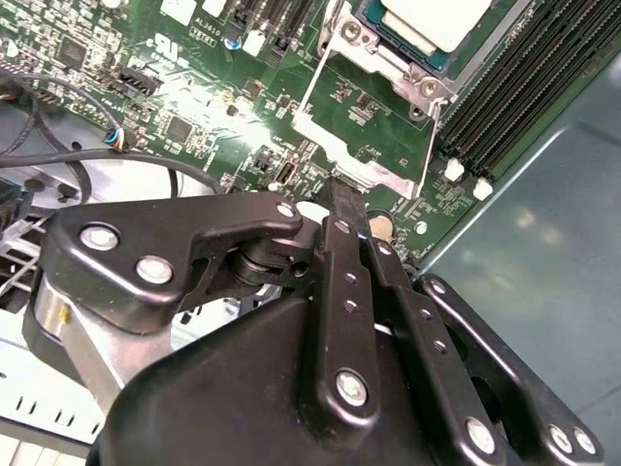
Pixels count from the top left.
**How far off is the case wall at <543, 244> from the cpu at <427, 19>, in inches? Digits only.**
4.4

**Let me check the distance from the point at <242, 99> to the point at <524, 394>. (in inches) Digits only.**
6.7

**Report the point-to-point distance between the point at <315, 202> and the point at <285, 138>. (in inches) Digits only.**
2.2

**Compute the depth of the point at <378, 307> in camera coordinates. (in inches) Digits only.**
4.1

**How far is the cpu at <427, 19> from me, looking through this camera, in inches? Digits only.**
6.6

**What is the distance between the camera and the point at <524, 394>, in inches? Digits only.**
3.6

**What's the depth of the case wall at <543, 244> in this frame, in inches? Digits only.**
6.7

**For my depth test, please say which of the point at <125, 371> and the point at <360, 100> is the farther object.**
point at <360, 100>

